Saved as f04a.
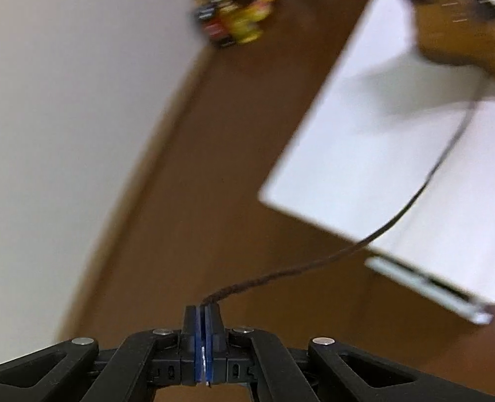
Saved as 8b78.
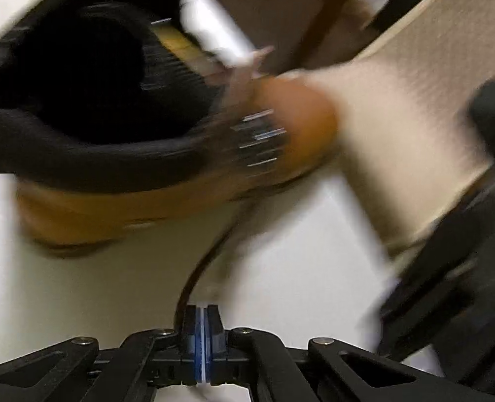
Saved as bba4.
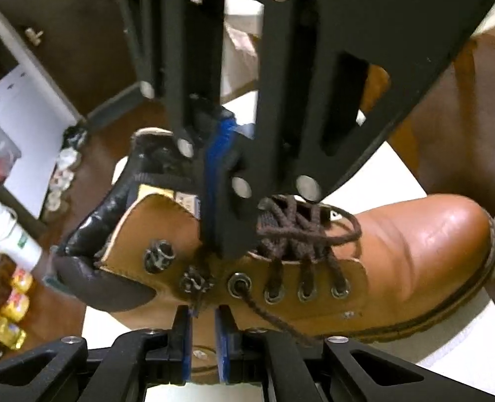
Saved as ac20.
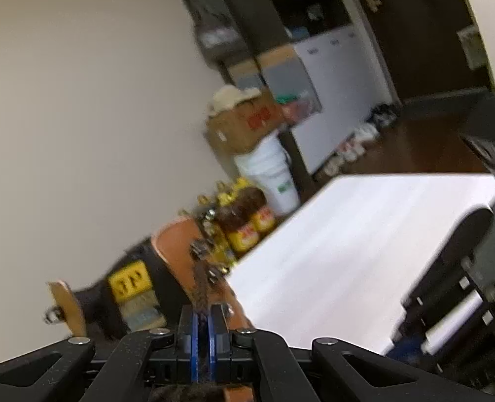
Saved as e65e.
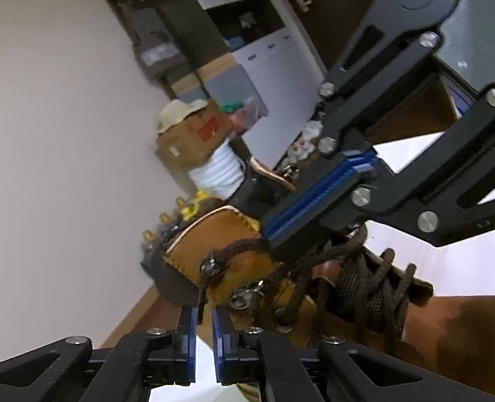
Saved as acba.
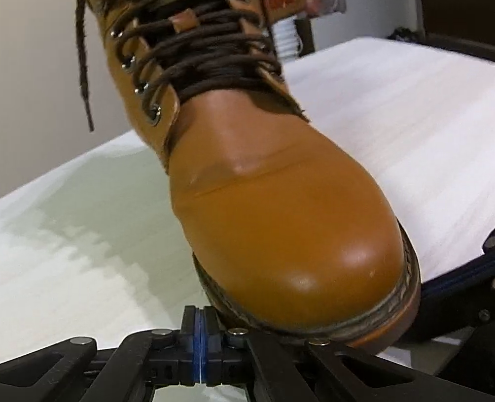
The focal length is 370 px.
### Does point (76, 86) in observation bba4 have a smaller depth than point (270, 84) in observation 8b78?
no

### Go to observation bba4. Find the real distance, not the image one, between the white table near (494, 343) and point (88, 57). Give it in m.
3.51

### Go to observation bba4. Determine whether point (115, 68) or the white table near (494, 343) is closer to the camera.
white table near (494, 343)

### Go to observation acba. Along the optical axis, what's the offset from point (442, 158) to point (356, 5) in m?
2.08

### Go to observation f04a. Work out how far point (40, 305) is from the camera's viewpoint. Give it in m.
1.54

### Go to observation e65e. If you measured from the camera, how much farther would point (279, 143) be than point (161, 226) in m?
0.57

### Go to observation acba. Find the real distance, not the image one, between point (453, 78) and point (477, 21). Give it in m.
3.16

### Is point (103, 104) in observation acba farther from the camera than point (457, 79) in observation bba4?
yes

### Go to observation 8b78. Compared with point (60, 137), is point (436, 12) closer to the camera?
no

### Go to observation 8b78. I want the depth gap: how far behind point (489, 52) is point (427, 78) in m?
0.12

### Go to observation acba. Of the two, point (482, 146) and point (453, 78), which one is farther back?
point (453, 78)

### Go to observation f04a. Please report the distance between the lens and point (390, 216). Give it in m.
0.42

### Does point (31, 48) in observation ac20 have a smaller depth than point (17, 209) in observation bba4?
yes

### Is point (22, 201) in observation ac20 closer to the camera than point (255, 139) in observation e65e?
yes

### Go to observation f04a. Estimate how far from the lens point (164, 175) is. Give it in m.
1.74

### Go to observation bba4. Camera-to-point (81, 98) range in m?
3.18

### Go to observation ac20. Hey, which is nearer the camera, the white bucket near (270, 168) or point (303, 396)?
point (303, 396)

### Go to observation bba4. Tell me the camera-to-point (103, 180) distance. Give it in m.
2.27

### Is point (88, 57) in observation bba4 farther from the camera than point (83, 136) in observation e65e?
yes

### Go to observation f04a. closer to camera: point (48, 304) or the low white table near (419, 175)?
low white table near (419, 175)

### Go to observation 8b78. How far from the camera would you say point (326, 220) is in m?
0.33

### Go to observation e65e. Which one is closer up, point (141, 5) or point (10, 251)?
point (10, 251)

